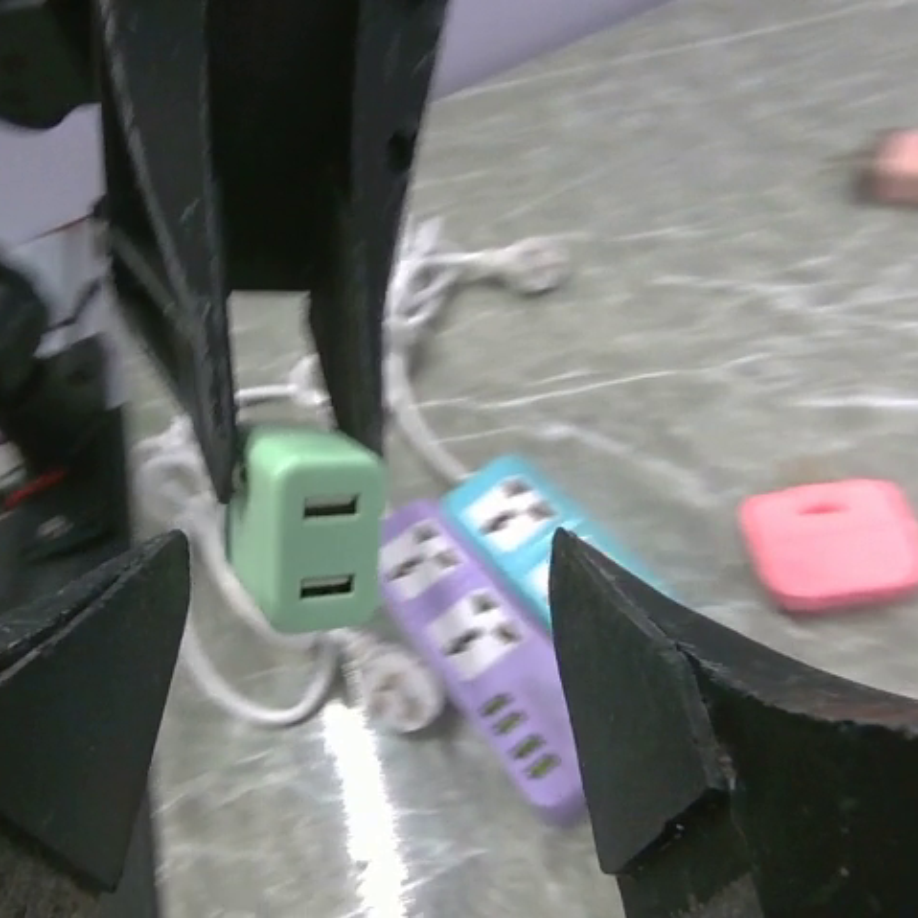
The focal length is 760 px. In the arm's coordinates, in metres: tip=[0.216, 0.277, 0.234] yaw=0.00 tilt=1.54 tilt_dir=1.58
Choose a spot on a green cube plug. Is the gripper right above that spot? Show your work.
Green cube plug: at (307, 508)
Spot straight below the gripper: (528, 811)
Gap right in the image ≈ -0.013 m
Gap up in the image ≈ 0.012 m
Image right, in the arm's axes = (cos(yaw), sin(yaw)) = (cos(0.00), sin(0.00)) = (1.000, 0.000)
Image up, in the arm's axes = (-sin(yaw), cos(yaw)) = (0.000, 1.000)
Move = gap right × image right + gap up × image up = -0.013 × (1.000, 0.000) + 0.012 × (0.000, 1.000) = (-0.013, 0.012) m
Goal = tip + move = (0.216, 0.277) + (-0.013, 0.012) = (0.203, 0.289) m
Distance to move = √((-0.013)² + 0.012²) = 0.018 m
Lined up (within 0.02 m)? 0.018 < 0.02, so yes
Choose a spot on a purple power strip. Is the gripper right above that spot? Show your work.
Purple power strip: at (495, 662)
Spot straight below the gripper: (528, 811)
Gap right in the image ≈ -0.004 m
Gap up in the image ≈ 0.055 m
Image right, in the arm's axes = (cos(yaw), sin(yaw)) = (cos(0.00), sin(0.00)) = (1.000, 0.000)
Image up, in the arm's axes = (-sin(yaw), cos(yaw)) = (0.000, 1.000)
Move = gap right × image right + gap up × image up = -0.004 × (1.000, 0.000) + 0.055 × (0.000, 1.000) = (-0.004, 0.055) m
Goal = tip + move = (0.216, 0.277) + (-0.004, 0.055) = (0.212, 0.332) m
Distance to move = √((-0.004)² + 0.055²) = 0.055 m
Lined up (within 0.02 m)? 0.055 ≥ 0.02, so no
